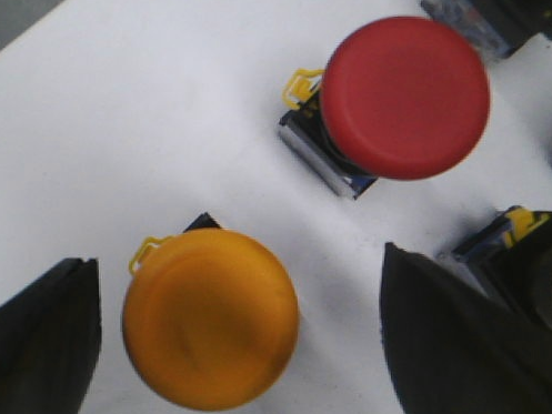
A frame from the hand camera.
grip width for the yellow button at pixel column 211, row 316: 1.5 in
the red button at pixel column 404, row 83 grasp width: 1.5 in
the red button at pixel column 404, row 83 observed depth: 4.8 in
